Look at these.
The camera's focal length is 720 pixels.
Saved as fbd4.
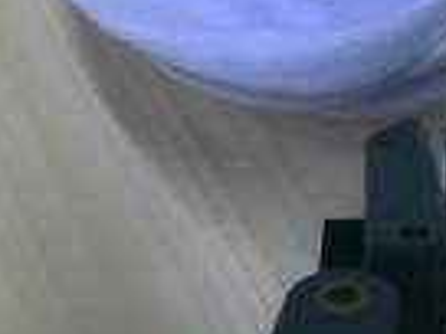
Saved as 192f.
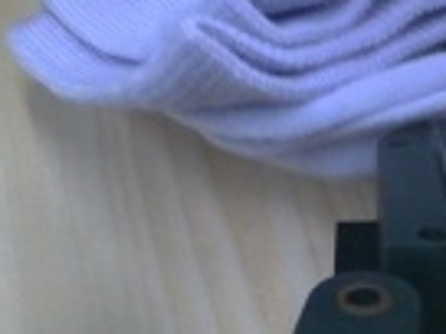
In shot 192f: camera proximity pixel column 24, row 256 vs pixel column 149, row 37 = pixel column 149, row 37
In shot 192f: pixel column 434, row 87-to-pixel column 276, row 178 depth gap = 4.1 centimetres
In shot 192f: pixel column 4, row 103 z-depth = 15.0 centimetres
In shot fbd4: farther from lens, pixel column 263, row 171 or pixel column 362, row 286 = pixel column 263, row 171
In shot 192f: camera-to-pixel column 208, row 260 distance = 12.5 centimetres
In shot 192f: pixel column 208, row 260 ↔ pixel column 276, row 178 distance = 1.9 centimetres
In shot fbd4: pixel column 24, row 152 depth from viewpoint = 13.3 centimetres
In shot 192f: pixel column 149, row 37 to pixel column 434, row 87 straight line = 4.1 centimetres
